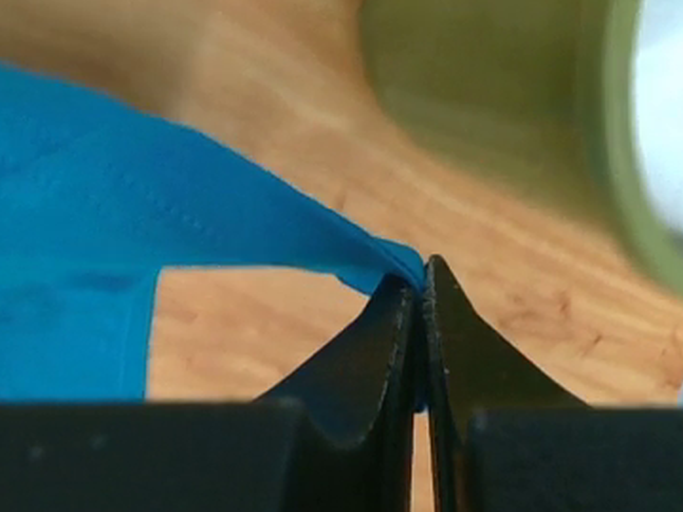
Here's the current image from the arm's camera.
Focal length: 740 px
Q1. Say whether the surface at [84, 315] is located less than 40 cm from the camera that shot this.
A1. Yes.

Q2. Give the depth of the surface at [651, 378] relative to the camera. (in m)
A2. Looks like 0.467 m.

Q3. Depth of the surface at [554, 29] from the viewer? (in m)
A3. Estimated at 0.180 m.

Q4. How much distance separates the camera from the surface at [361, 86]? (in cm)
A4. It's about 31.6 cm away.

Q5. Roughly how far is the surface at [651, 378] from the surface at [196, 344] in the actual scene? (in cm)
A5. It comes to 30.4 cm.

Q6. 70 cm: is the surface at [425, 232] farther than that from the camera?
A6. No.

